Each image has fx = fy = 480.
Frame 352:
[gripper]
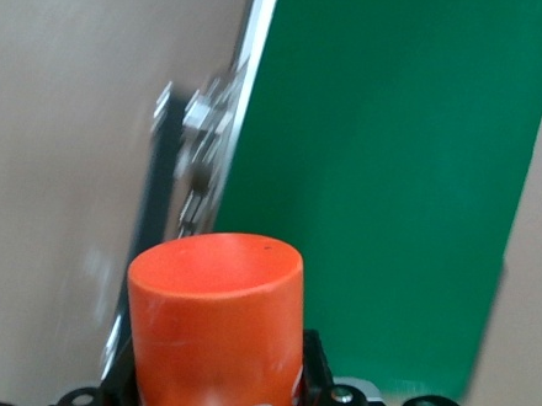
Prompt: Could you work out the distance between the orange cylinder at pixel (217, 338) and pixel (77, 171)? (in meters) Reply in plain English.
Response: The distance from the orange cylinder at pixel (217, 338) to pixel (77, 171) is 0.155 m.

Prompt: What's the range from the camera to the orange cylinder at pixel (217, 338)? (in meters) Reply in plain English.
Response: Looking through the camera, the orange cylinder at pixel (217, 338) is about 0.110 m away.

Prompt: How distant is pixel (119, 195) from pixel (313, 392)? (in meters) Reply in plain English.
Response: A straight line from pixel (313, 392) to pixel (119, 195) would be 0.156 m long.

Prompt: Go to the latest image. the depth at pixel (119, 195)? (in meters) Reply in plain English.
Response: The depth at pixel (119, 195) is 0.241 m.

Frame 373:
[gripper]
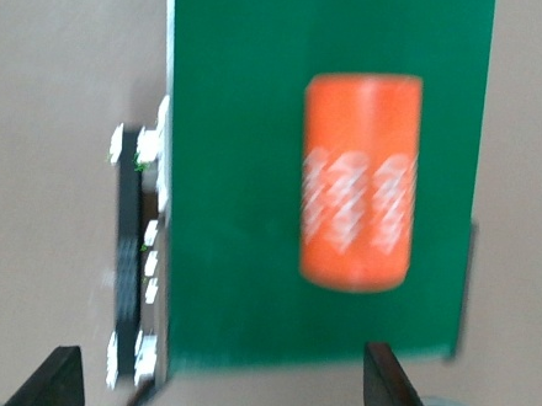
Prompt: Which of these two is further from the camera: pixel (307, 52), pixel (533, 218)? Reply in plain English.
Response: Given pixel (307, 52) and pixel (533, 218), the farther one from the lens is pixel (533, 218).

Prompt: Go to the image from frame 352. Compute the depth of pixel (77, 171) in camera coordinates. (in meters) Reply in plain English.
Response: In camera coordinates, pixel (77, 171) has a depth of 0.232 m.

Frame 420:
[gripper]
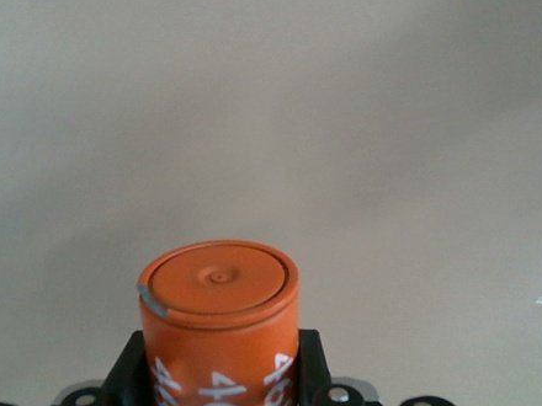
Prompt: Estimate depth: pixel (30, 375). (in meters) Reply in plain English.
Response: As far as I can tell, pixel (30, 375) is 0.321 m from the camera.

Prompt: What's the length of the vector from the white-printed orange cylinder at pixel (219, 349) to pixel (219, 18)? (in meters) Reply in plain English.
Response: The estimated distance from pixel (219, 18) to the white-printed orange cylinder at pixel (219, 349) is 0.179 m.

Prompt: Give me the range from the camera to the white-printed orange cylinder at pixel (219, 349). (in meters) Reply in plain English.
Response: The z-distance from the camera to the white-printed orange cylinder at pixel (219, 349) is 0.115 m.

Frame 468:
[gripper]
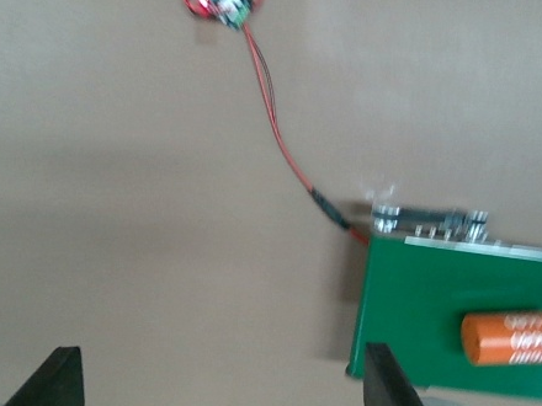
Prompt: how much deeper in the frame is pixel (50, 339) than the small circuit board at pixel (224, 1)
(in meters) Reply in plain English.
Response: Compared with the small circuit board at pixel (224, 1), pixel (50, 339) is farther from the lens by 0.088 m.

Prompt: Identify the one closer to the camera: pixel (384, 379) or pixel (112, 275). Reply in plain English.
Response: Of pixel (384, 379) and pixel (112, 275), nearest the camera position is pixel (384, 379).

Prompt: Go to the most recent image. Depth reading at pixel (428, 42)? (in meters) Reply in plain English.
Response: Pixel (428, 42) has a depth from the camera of 0.490 m.

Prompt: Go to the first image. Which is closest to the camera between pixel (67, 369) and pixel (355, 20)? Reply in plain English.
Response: Out of pixel (67, 369) and pixel (355, 20), closest to the camera is pixel (355, 20).

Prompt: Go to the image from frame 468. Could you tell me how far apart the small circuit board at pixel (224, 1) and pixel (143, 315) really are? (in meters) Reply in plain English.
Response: The distance of the small circuit board at pixel (224, 1) from pixel (143, 315) is about 0.358 m.

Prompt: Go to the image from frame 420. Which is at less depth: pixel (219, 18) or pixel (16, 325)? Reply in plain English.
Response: Between pixel (219, 18) and pixel (16, 325), the one more in the foreground is pixel (219, 18).

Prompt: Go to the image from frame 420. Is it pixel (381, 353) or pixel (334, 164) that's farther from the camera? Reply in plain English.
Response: From the camera's viewpoint, the farther of pixel (381, 353) and pixel (334, 164) is pixel (381, 353).

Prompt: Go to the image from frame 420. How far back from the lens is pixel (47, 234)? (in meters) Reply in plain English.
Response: In camera coordinates, pixel (47, 234) has a depth of 0.277 m.

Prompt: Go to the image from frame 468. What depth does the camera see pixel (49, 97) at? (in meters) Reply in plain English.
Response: The z-distance from the camera to pixel (49, 97) is 0.501 m.

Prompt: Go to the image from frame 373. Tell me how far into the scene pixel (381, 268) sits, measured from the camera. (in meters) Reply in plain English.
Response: The distance between the camera and pixel (381, 268) comes out to 0.202 m.

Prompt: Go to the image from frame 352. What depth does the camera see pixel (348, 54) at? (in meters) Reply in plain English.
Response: The distance from the camera to pixel (348, 54) is 0.196 m.

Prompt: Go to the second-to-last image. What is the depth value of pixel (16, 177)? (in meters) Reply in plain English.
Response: Pixel (16, 177) is at a depth of 0.259 m.

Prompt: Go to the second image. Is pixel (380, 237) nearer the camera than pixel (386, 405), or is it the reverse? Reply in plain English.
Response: Of pixel (386, 405) and pixel (380, 237), the one nearer the lens is pixel (386, 405).

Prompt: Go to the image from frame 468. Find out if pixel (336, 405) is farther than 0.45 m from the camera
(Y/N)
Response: Y.

